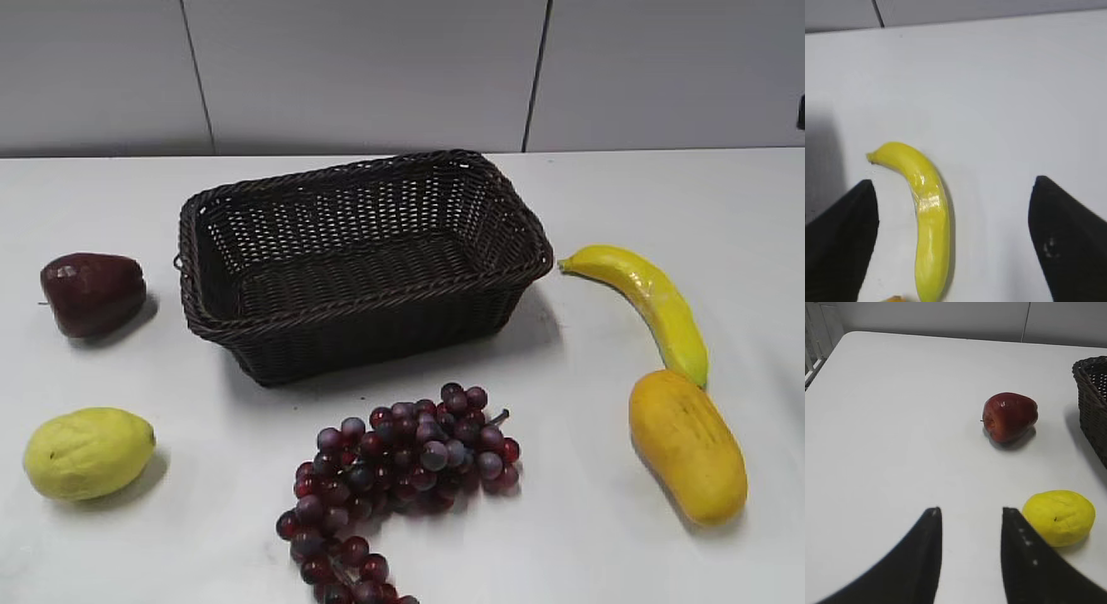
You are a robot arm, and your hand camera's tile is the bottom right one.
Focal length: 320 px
from the fingertips, is the lemon at (1059, 517) under 0.3 metres away
Yes or no?
Yes
